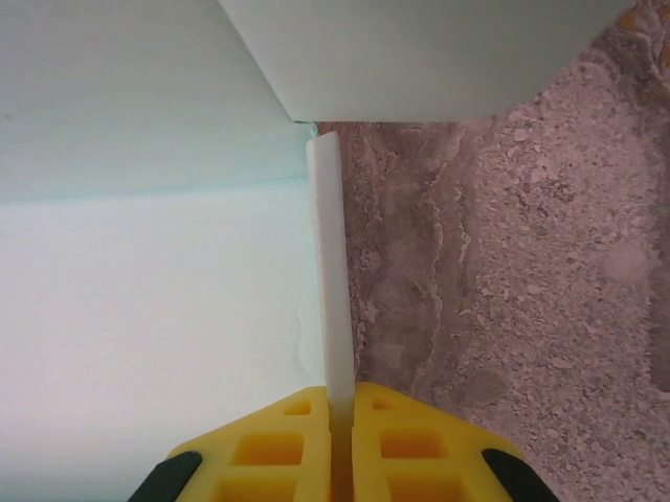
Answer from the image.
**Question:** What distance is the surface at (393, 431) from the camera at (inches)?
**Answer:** 2.8 inches

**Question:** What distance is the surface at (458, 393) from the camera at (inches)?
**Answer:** 4.8 inches

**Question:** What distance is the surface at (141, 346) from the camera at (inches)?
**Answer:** 5.0 inches

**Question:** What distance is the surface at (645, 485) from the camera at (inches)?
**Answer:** 4.6 inches

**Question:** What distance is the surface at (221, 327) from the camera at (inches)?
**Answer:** 5.0 inches

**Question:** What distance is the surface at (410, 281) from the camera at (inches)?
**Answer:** 4.8 inches

